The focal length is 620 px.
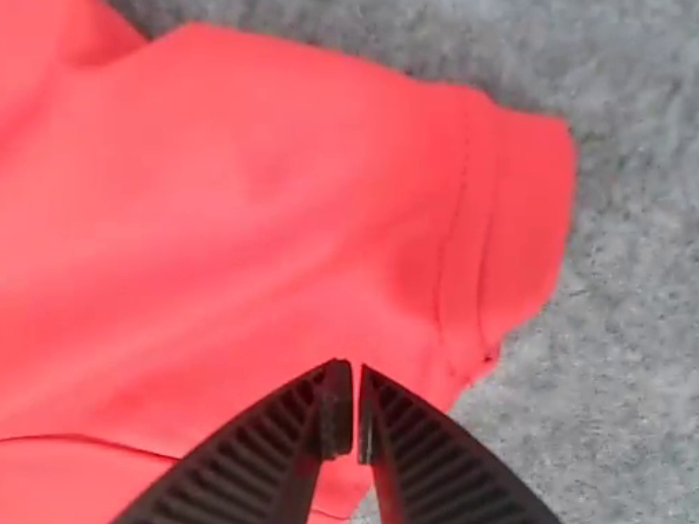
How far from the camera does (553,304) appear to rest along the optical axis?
0.154 m

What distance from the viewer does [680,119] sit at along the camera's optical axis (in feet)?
0.434

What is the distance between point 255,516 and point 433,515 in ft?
0.084

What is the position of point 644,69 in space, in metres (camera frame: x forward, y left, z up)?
(0.129, -0.062, 0.041)

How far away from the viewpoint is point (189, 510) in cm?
8.9

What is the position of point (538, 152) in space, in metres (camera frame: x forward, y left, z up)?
(0.132, -0.041, 0.024)

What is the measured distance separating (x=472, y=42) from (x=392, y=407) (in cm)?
7.7

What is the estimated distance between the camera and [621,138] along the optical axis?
0.135m

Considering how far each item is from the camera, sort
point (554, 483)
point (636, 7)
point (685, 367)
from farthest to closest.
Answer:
point (554, 483)
point (685, 367)
point (636, 7)

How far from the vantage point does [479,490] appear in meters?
0.093

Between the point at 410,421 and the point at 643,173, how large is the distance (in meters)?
0.079

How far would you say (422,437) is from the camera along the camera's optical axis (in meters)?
0.107

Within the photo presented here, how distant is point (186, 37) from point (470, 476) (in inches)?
3.88

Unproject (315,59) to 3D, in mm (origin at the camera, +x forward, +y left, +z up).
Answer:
(127, 7, 41)

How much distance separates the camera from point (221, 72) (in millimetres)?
126

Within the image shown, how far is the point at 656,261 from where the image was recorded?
0.481ft

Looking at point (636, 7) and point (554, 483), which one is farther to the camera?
point (554, 483)

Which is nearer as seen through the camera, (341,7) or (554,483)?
(341,7)

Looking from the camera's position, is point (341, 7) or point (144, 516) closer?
point (144, 516)

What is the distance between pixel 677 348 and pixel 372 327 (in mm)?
81

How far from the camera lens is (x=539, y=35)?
0.128 metres

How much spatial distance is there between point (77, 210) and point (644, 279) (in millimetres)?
131

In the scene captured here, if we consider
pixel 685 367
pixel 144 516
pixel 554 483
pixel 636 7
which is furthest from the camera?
pixel 554 483
